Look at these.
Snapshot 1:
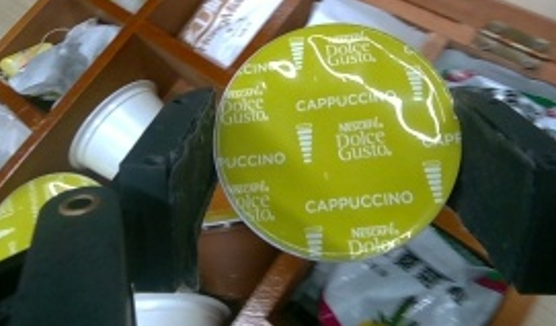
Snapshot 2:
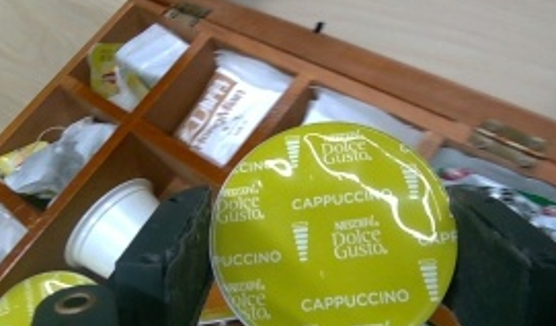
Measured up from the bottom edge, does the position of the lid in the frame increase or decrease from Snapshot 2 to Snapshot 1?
increase

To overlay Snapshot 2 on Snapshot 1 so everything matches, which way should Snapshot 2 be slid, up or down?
up

